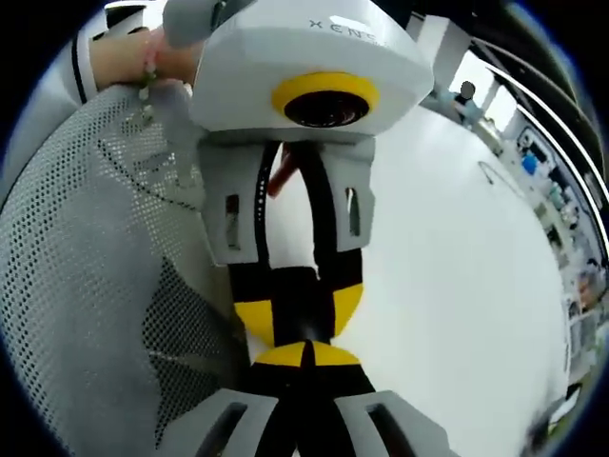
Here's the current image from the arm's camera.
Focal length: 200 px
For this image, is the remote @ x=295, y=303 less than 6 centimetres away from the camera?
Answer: No.
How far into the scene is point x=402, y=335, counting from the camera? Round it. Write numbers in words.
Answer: Fifteen centimetres.
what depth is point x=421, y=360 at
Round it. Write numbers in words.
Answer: Fourteen centimetres.
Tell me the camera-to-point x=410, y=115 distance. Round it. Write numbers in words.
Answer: Forty-five centimetres.
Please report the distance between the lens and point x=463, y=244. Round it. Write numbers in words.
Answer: Twenty-one centimetres.
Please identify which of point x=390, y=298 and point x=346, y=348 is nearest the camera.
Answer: Point x=346, y=348.
